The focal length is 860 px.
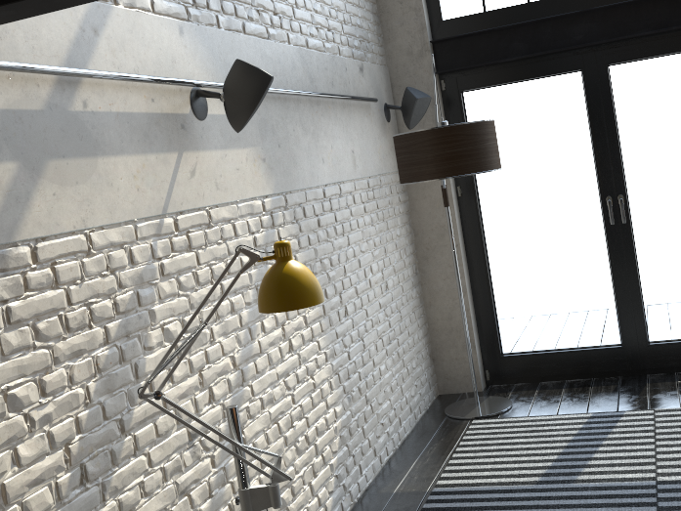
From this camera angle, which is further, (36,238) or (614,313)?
(614,313)

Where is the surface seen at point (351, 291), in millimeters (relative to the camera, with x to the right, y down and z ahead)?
(64, 209, 5085)

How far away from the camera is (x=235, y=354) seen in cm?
369

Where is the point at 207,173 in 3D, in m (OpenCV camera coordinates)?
(-0.56, -0.34, 3.63)

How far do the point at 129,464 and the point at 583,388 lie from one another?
4050 mm

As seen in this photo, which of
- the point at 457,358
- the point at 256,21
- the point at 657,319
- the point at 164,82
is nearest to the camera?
the point at 164,82

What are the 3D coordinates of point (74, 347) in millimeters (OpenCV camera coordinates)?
(-820, 281, 2720)

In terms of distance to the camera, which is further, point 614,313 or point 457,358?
point 614,313

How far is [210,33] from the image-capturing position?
149 inches

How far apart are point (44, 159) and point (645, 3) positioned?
459 centimetres

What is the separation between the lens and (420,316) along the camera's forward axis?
21.1 feet

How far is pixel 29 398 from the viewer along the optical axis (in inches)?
99.0

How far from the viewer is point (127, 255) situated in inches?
120

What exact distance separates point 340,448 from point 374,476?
0.55m

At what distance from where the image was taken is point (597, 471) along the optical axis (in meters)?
4.62

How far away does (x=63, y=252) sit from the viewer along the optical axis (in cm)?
271

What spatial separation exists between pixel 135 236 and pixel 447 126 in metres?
1.90

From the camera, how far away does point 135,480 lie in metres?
2.95

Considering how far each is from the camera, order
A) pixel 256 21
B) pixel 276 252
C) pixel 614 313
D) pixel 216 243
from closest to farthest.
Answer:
pixel 276 252, pixel 216 243, pixel 256 21, pixel 614 313

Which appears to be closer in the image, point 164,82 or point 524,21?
point 164,82

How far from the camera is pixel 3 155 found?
8.23 ft

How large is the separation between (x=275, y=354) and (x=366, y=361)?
1.26m

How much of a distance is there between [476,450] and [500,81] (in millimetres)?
2673
